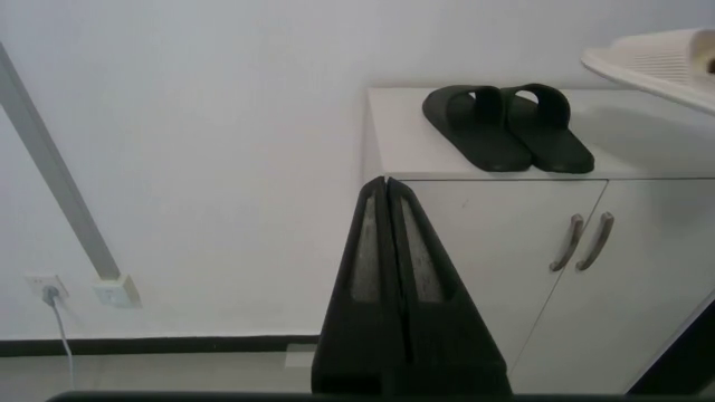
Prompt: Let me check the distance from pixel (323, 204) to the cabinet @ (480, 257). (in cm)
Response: 31.1 cm

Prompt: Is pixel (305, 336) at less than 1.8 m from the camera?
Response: yes

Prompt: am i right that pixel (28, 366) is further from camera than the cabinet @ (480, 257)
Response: yes

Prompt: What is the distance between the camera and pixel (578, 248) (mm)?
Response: 389 mm

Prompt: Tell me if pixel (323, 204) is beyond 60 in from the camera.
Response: no

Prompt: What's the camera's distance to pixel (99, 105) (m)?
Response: 0.511 m

